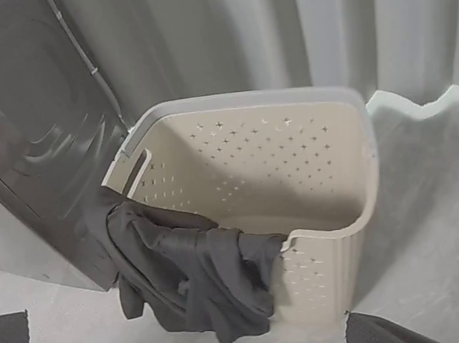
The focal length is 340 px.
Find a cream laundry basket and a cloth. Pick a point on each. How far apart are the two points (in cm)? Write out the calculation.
Cream laundry basket: at (269, 161), depth ≈ 64.9 cm
Cloth: at (203, 277), depth ≈ 44.2 cm
Difference across the image ≈ 20.3 cm
Depth difference = 64.9 - 44.2 = 20.7 cm
Distance = sqrt(difference across the image^2 + depth difference^2) = sqrt(20.3^2 + 20.7^2) = 29.0 cm
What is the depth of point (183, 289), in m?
0.501
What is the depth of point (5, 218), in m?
0.601
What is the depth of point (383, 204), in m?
0.689
